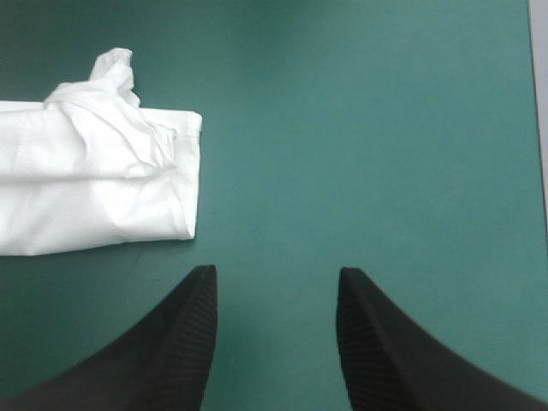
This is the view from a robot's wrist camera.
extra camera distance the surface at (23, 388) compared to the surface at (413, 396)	9.9 inches
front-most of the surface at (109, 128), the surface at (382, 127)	the surface at (109, 128)
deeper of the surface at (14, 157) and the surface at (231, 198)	the surface at (231, 198)
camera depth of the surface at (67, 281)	13.4 inches
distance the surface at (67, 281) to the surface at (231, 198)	5.8 inches
